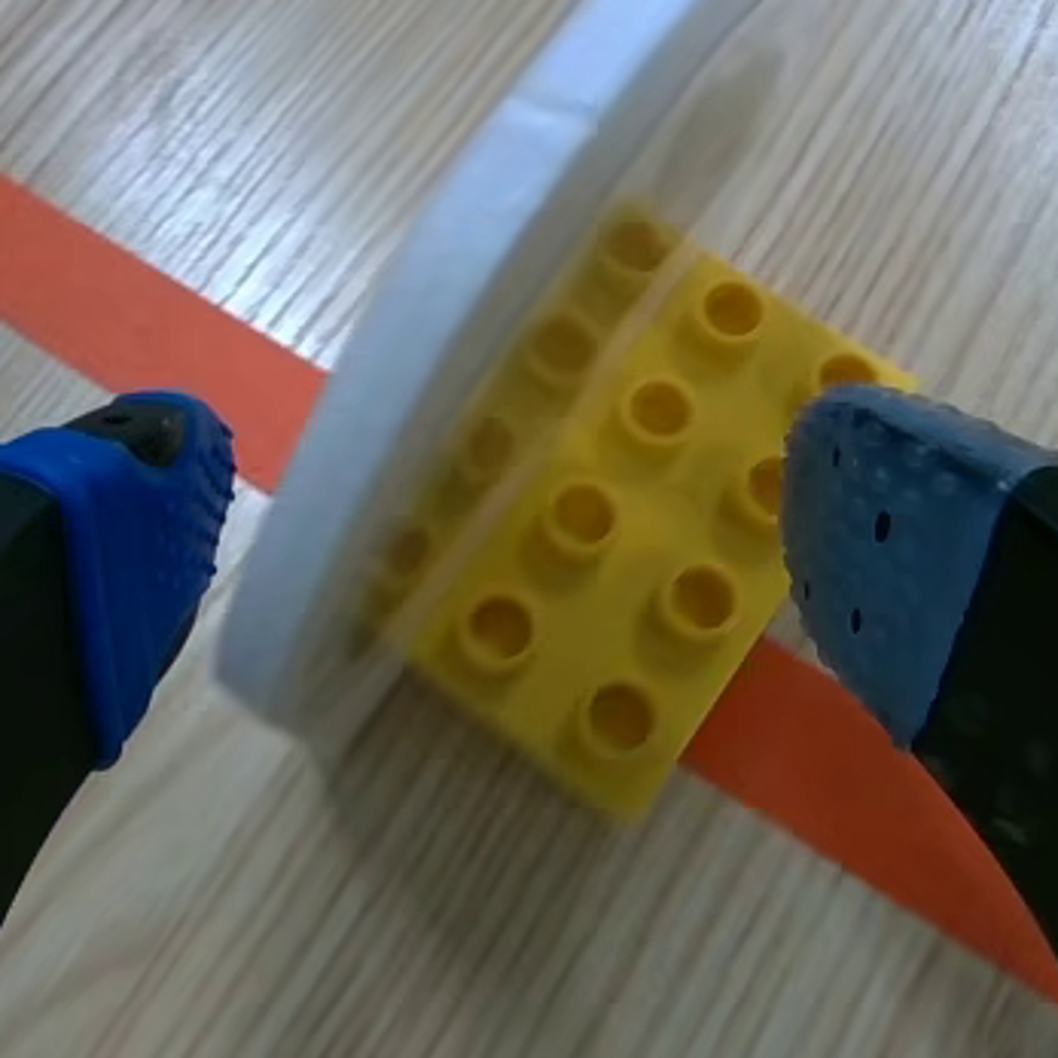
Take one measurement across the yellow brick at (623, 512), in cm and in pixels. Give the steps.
Physical size ≈ 6.2 cm
Opposite edges: (493, 727), (759, 289)
Size in pixels = √((759 − 493)² + (727 − 289)²) = 512 px
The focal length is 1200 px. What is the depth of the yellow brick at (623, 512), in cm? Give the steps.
Depth = focal length × physical size ÷ size in pixels = 1200 × 6.2 ÷ 512 = 14.5 cm
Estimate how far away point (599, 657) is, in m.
0.135
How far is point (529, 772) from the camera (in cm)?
15.1
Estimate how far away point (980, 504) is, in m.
0.100
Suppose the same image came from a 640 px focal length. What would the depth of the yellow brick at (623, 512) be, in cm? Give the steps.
Depth = focal length × physical size ÷ size in pixels = 640 × 6.2 ÷ 512 = 7.8 cm
